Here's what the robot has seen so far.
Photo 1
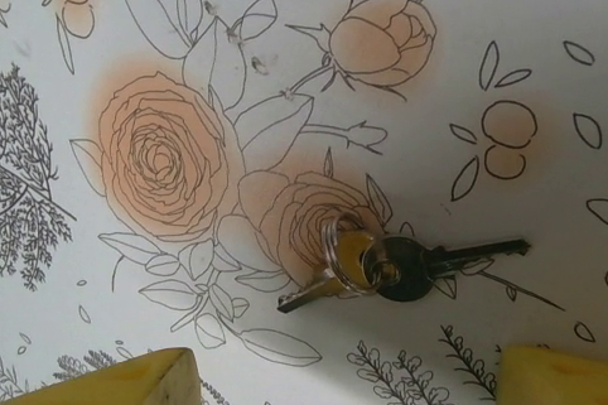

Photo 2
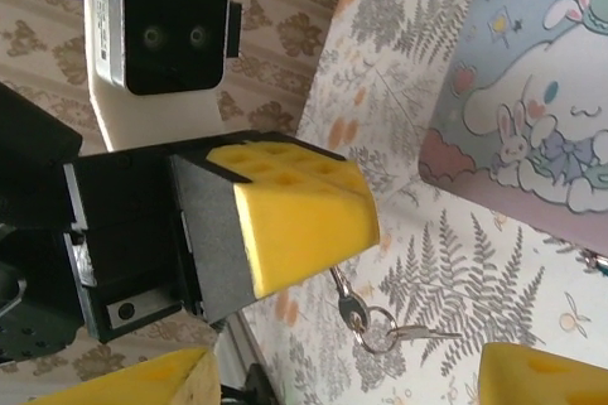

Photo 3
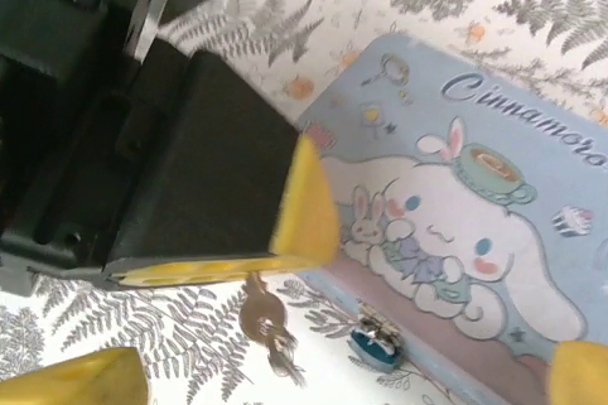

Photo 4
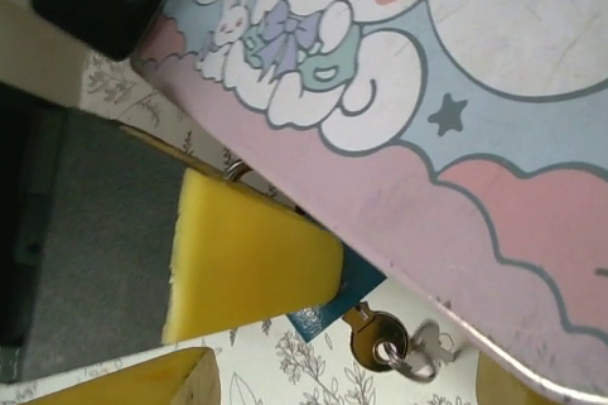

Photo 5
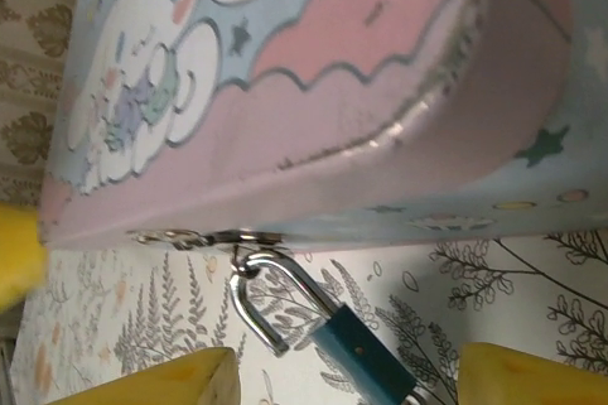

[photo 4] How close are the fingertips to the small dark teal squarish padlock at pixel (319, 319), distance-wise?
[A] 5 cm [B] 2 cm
B

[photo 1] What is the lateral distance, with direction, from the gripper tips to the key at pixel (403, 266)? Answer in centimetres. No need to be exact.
1 cm to the right

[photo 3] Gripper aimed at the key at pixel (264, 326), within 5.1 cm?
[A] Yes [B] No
B

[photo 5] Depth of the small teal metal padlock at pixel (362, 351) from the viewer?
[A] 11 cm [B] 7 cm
A

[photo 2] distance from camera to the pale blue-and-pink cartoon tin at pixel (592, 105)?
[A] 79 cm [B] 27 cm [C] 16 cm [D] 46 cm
C

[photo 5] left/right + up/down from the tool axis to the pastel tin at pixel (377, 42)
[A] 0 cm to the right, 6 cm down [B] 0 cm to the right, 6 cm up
B

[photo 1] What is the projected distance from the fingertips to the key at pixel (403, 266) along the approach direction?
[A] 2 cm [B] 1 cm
B

